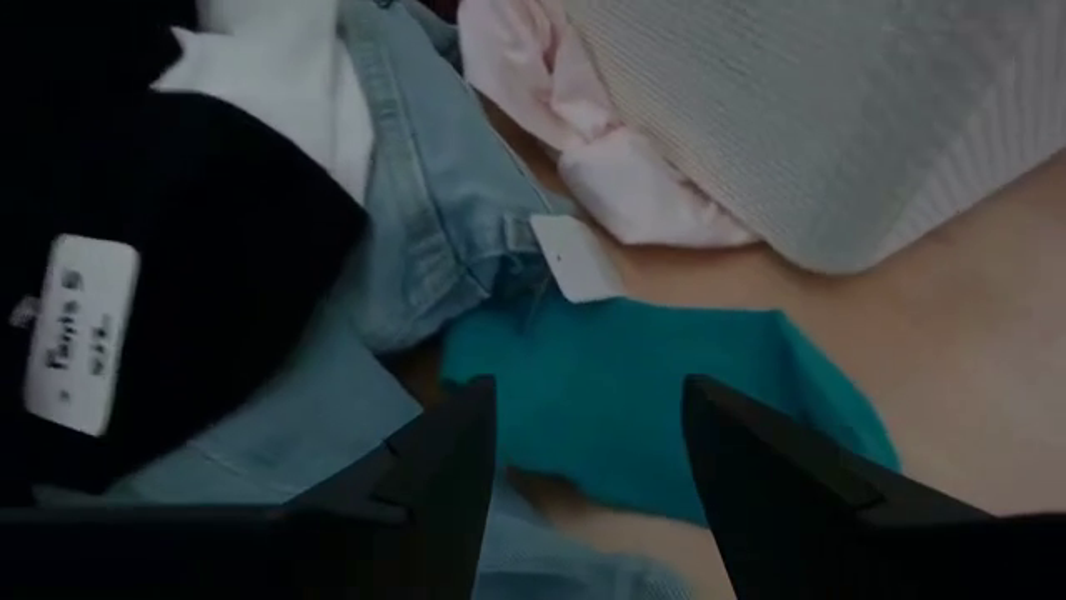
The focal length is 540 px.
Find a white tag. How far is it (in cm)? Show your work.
Position in the image: (90, 277)
Opposite edges: (61, 424), (97, 241)
Size in pixels = √((97 - 61)² + (424 - 241)²) = 187 px
Real size ≈ 5.0 cm
Distance = focal length × real size / size in pixels = 540 × 5.0 / 187 = 14.4 cm
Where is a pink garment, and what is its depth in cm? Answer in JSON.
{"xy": [527, 64], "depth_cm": 26.0}
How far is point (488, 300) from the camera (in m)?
0.209
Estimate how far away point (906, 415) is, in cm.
17.9
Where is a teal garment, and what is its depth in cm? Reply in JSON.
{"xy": [590, 364], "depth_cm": 19.0}
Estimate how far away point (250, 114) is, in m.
0.177
